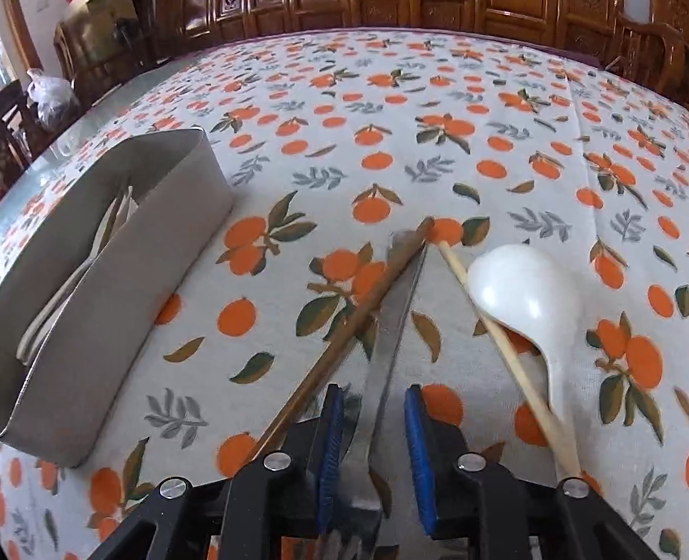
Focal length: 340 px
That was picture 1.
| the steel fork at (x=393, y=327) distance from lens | 6 in |
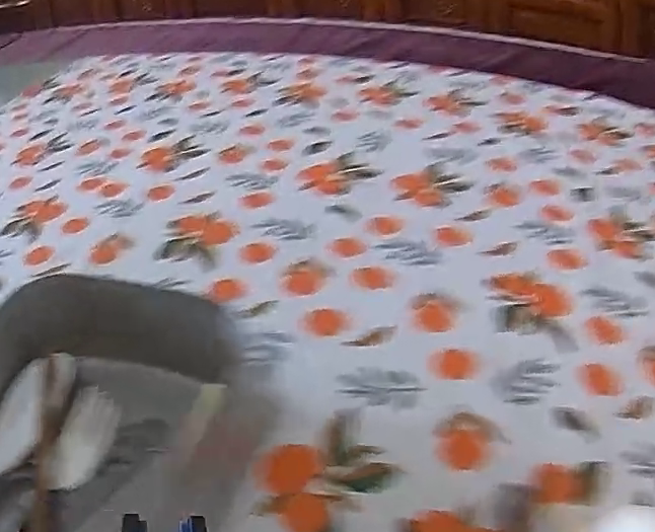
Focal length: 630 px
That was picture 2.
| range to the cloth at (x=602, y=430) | 10 in |
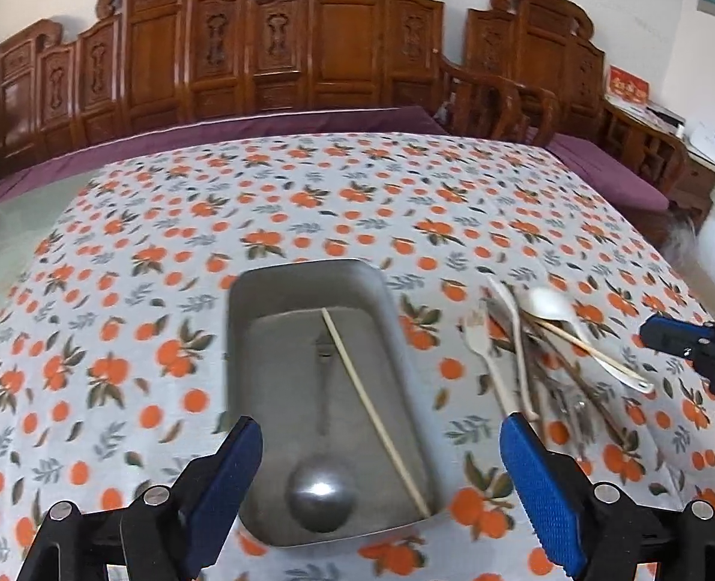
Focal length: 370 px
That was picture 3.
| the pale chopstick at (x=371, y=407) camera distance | 10 in |
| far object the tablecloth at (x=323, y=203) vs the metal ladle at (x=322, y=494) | the tablecloth |
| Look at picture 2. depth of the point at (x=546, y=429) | 10 in |
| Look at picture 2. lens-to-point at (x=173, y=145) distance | 20 in |
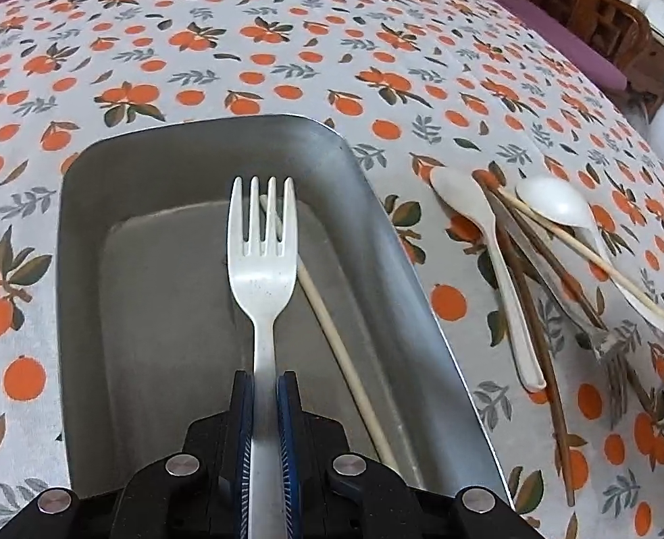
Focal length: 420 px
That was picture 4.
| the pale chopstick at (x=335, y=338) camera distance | 7 in |
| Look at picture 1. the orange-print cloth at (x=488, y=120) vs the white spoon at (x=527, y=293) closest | the white spoon |
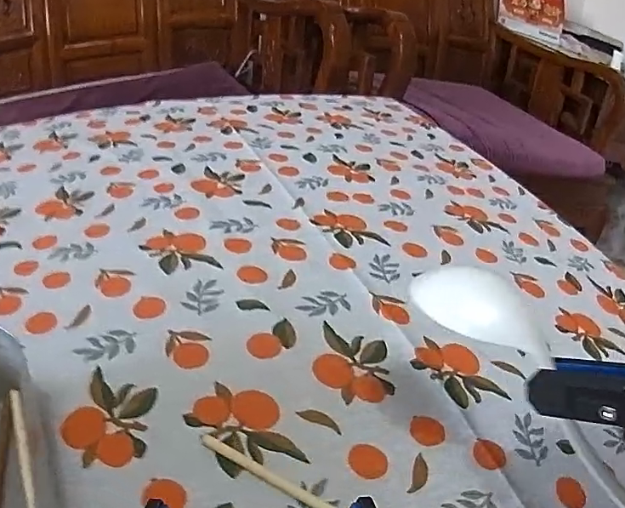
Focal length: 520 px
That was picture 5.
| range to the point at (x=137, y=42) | 46 in |
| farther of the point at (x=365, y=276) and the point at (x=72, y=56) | the point at (x=72, y=56) |
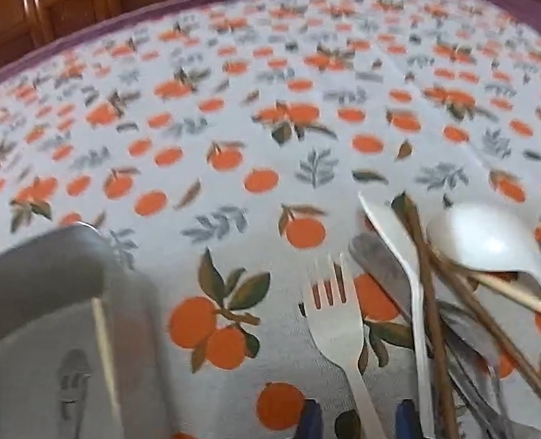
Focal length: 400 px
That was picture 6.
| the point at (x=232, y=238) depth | 8 in |
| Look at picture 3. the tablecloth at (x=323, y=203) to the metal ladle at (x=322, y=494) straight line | 14 in |
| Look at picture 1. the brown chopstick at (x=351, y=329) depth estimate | 6 in |
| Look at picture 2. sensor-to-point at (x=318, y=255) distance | 15 in |
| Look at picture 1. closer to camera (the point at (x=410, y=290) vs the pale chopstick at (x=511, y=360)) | the pale chopstick at (x=511, y=360) |
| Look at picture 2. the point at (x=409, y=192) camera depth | 17 in |
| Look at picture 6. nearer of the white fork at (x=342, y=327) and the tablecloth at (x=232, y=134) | the white fork |
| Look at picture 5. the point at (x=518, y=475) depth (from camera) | 10 in |
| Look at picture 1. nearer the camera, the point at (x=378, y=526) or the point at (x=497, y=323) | the point at (x=378, y=526) |
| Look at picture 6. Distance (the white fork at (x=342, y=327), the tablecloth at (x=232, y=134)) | 7 in |
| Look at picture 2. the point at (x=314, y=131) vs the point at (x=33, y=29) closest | the point at (x=314, y=131) |
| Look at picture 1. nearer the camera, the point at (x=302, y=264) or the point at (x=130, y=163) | the point at (x=302, y=264) |
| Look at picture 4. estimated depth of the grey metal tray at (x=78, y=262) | 6 in |
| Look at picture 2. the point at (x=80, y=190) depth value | 18 in |
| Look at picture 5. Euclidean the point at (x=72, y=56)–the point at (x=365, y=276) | 43 in |
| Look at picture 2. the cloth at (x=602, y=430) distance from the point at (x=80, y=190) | 16 in |
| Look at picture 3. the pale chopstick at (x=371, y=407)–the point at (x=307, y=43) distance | 51 in |
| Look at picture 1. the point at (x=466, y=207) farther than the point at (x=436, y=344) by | 2 in |
